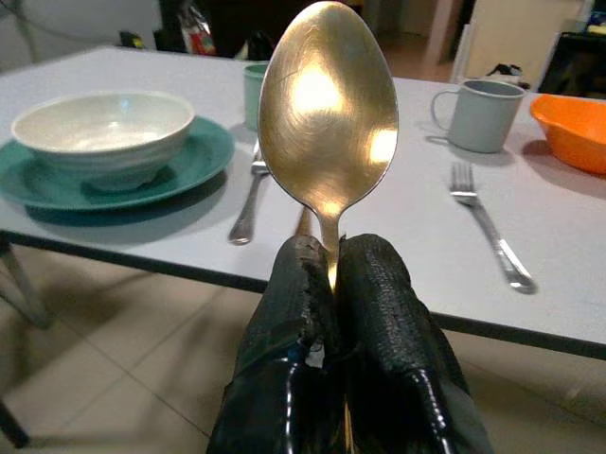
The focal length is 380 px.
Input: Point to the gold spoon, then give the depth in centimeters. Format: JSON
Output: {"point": [329, 110], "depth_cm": 11.6}
